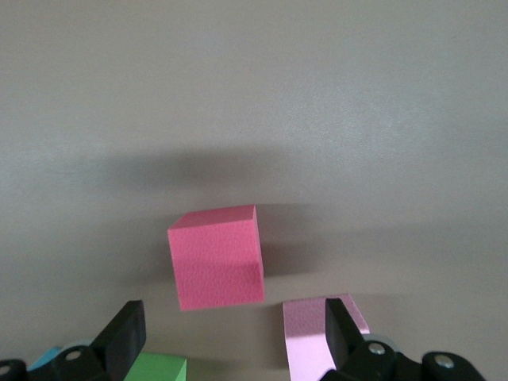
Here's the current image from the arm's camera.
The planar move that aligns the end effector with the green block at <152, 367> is 8 cm to the left and 11 cm down.
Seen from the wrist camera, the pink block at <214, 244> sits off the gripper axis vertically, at 2 cm up.
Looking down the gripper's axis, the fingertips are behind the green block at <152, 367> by 9 cm.
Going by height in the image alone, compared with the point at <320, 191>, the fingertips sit lower.
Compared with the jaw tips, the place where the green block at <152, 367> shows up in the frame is lower.
